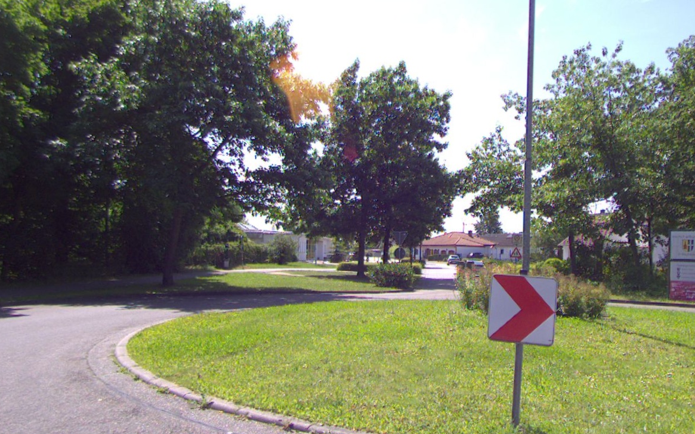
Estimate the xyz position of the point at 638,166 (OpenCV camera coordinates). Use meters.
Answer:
(14.71, -2.48, 29.30)

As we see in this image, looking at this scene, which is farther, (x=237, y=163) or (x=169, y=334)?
(x=237, y=163)

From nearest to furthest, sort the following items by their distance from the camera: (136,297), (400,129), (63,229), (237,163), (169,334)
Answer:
1. (169,334)
2. (136,297)
3. (237,163)
4. (63,229)
5. (400,129)

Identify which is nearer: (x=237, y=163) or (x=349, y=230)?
(x=237, y=163)

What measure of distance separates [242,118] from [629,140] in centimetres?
2436

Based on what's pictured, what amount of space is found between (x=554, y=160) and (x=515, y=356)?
28724mm

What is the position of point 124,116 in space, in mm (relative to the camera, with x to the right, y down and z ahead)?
(-7752, -3351, 21041)

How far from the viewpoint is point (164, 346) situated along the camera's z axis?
753 cm

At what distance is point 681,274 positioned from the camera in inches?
844

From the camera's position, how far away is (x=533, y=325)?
4485 millimetres

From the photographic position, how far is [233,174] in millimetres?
21346

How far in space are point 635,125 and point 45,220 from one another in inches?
1061

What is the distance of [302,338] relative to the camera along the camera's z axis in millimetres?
8225

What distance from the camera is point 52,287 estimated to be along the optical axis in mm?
18848

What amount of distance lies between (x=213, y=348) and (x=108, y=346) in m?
1.65

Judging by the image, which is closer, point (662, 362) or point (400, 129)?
point (662, 362)

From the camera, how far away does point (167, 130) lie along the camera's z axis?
19834mm

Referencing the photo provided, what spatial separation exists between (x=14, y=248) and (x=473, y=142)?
23272mm

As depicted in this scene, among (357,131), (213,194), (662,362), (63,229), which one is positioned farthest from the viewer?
(357,131)

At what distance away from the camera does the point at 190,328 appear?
9.12 metres

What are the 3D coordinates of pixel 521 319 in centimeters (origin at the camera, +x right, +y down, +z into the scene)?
(136, 77, 452)

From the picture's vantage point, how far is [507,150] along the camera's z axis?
35247 millimetres

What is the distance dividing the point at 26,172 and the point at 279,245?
115 feet
